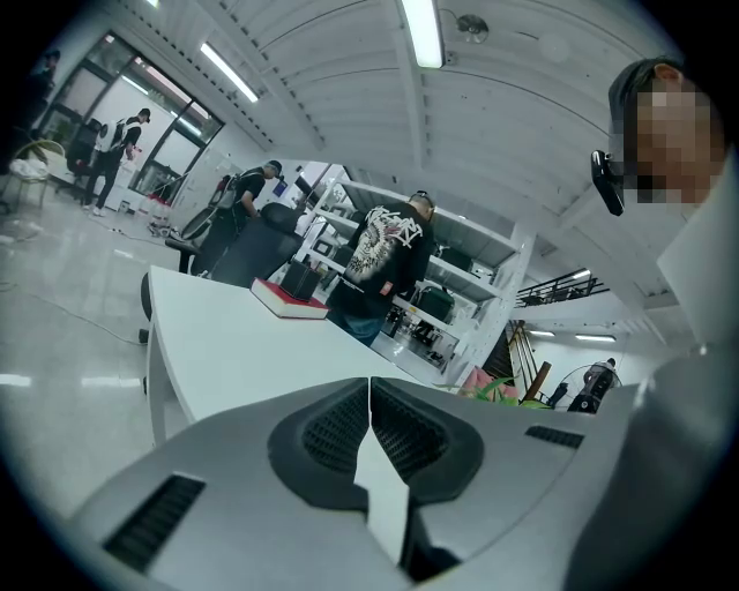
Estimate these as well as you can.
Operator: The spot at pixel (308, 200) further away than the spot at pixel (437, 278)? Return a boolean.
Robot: True
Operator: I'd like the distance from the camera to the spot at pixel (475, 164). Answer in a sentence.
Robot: The camera sees the spot at pixel (475, 164) at a depth of 1.70 metres.
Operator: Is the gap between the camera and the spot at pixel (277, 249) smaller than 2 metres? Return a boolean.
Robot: True
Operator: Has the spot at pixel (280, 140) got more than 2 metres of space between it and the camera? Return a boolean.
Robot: True
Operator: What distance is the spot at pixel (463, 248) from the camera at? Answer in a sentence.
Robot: The estimated depth of the spot at pixel (463, 248) from the camera is 1.76 metres.
